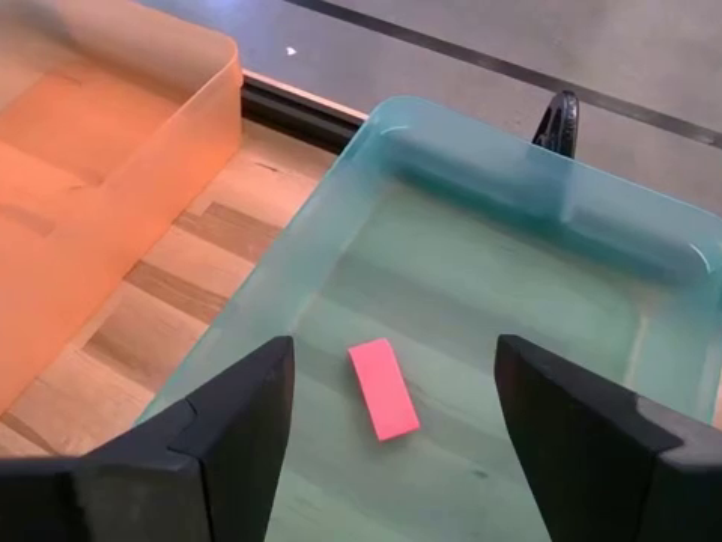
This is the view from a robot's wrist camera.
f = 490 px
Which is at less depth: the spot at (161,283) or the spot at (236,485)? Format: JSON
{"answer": "spot at (236,485)"}
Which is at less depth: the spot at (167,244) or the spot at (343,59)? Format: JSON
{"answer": "spot at (167,244)"}
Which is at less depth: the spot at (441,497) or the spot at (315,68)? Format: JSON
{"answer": "spot at (441,497)"}
